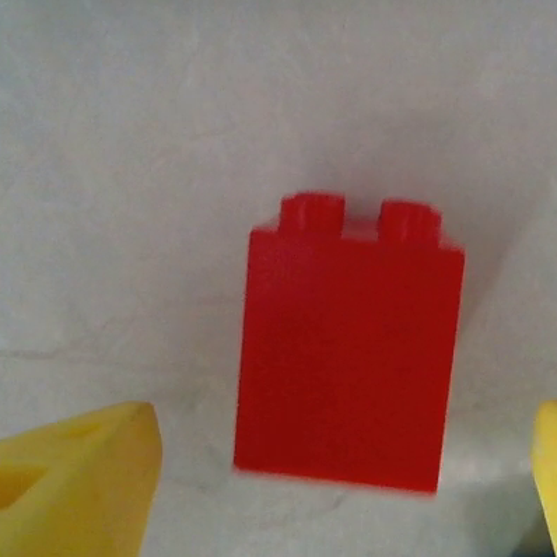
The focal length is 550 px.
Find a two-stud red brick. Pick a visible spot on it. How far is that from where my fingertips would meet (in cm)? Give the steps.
Where the fingertips would meet: at (345, 430), depth ≈ 9.3 cm
Two-stud red brick: at (346, 354), depth ≈ 8.1 cm
Ahead = object depth − fingertip depth = 8.1 − 9.3 = -1.2 cm
Right of the fingertips ≈ 0.0 cm
Down from the fingertips ≈ -1.6 cm
Distance = √(ahead² + right² + down²) = √((-1.2)² + 0.0² + (-1.6)²) = 2.0 cm
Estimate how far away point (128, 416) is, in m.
0.082
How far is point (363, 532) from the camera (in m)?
0.117
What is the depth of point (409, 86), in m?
0.107
